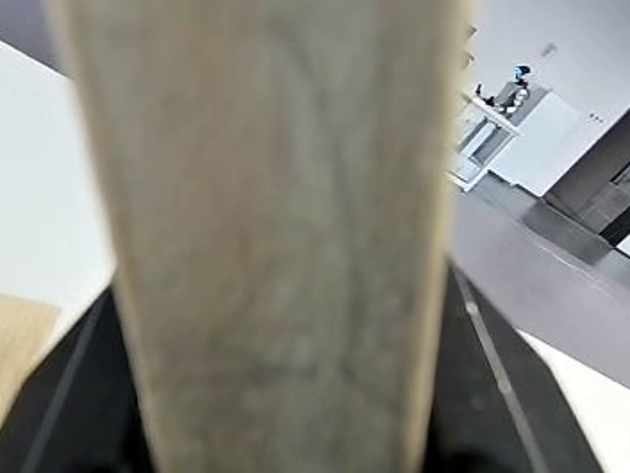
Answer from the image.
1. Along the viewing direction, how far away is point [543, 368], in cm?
7 cm
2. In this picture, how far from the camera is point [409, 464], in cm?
6 cm
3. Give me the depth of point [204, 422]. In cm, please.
6 cm
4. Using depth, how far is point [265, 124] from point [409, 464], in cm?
4 cm
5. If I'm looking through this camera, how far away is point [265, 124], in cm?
5 cm
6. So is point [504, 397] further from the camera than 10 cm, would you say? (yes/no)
No
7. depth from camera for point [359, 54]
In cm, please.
4 cm
